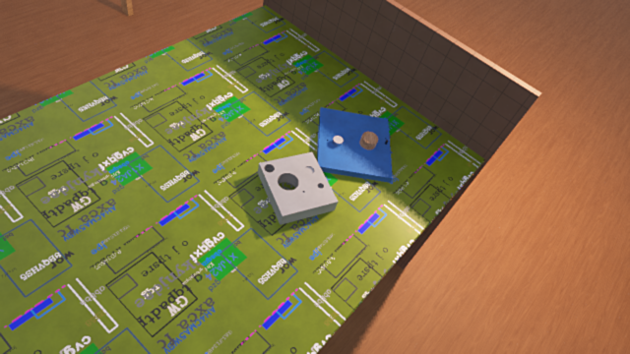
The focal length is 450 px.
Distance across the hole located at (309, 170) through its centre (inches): 1.0
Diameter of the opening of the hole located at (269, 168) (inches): 1.0
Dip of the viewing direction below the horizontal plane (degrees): 51
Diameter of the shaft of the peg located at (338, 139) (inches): 1.1
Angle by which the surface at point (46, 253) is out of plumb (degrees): 90
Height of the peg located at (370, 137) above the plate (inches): 1.0
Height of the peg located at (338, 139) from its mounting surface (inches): 0.5
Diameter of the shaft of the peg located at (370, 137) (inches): 1.8
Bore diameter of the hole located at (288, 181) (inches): 2.1
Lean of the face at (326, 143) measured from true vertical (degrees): 90
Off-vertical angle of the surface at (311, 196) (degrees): 90
